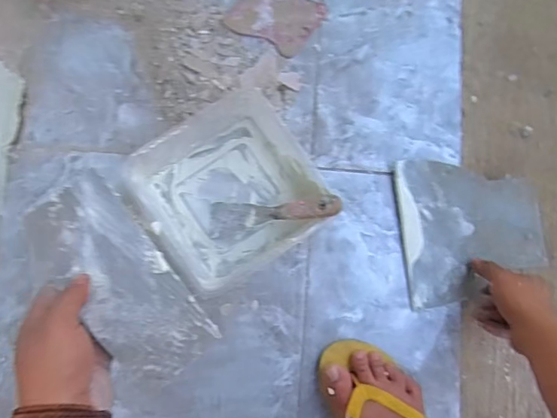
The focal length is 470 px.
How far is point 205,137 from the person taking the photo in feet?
2.048

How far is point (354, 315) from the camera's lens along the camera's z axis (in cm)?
60.3

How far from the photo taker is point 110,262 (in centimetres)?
41.3

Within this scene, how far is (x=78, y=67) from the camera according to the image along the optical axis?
0.647 metres

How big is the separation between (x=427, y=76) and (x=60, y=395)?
57.5cm

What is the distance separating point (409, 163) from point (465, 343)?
257mm

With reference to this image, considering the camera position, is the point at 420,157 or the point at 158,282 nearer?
the point at 158,282

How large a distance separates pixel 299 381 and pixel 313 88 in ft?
1.269

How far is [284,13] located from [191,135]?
8.71 inches

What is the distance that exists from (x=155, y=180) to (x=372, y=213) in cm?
28.8

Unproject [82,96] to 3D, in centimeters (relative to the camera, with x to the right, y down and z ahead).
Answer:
(-26.4, -15.2, 63.7)

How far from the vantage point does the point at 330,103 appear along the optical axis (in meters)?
0.649

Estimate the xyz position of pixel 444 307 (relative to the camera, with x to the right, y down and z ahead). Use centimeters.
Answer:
(21.2, 12.5, 60.3)

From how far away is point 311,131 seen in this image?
2.091 feet

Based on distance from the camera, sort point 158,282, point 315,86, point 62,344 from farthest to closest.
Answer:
1. point 315,86
2. point 158,282
3. point 62,344

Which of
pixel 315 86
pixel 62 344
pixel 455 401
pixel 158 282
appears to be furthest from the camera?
pixel 315 86

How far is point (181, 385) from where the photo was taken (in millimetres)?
576

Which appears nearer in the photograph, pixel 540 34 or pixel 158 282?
pixel 158 282

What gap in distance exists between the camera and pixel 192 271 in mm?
545

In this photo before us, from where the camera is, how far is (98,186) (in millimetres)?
431

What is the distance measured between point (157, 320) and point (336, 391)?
9.95 inches

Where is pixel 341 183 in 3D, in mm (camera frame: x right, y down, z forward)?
(83, -33, 628)

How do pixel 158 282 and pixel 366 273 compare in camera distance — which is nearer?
pixel 158 282
